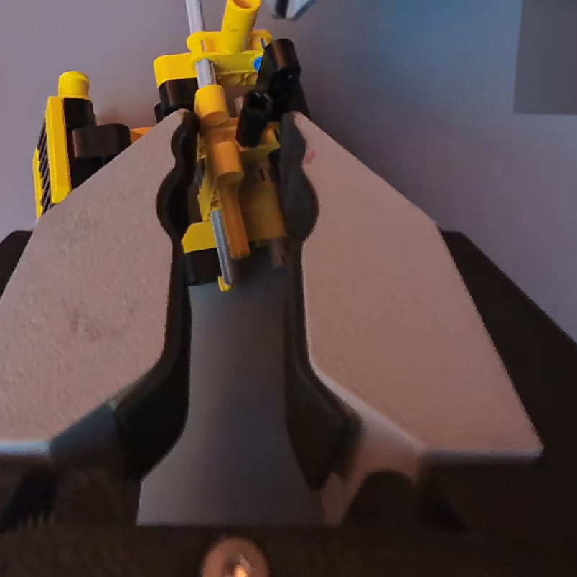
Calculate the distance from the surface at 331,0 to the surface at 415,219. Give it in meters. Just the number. 0.135
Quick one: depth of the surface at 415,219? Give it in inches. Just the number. 3.9
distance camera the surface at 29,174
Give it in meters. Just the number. 0.164
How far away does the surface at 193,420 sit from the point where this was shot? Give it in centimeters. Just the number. 15.8
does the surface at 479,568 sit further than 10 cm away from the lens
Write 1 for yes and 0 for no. 0
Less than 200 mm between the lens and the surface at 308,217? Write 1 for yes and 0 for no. 1
